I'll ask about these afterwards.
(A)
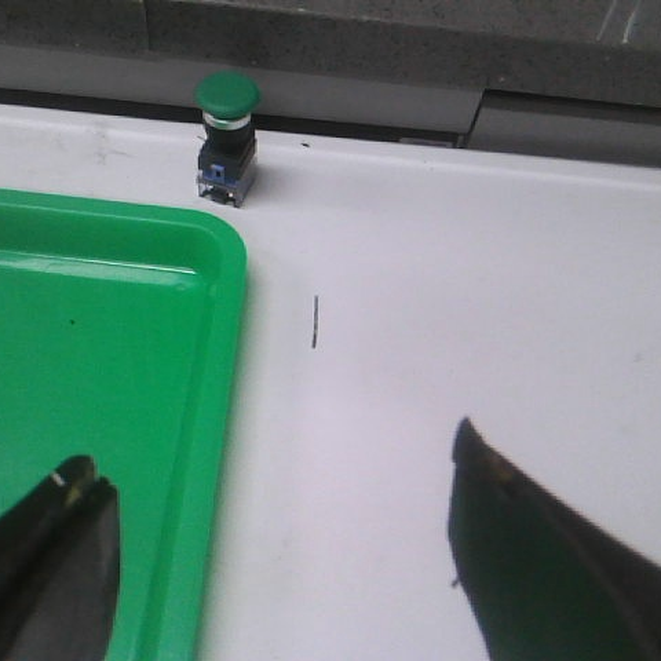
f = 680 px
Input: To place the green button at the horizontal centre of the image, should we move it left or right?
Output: Right.
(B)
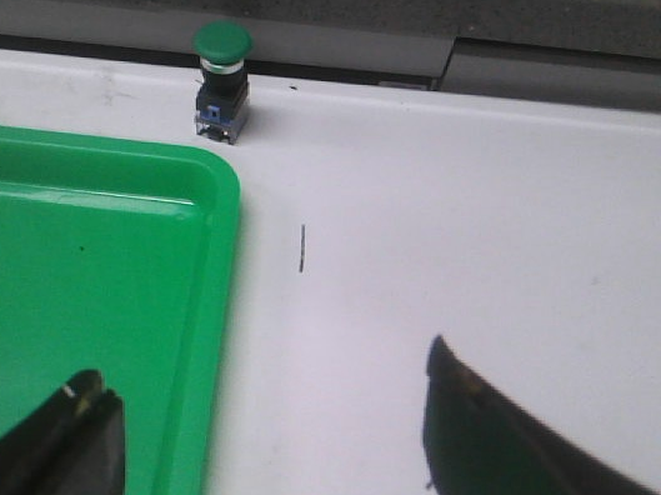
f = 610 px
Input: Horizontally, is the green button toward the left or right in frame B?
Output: Left.
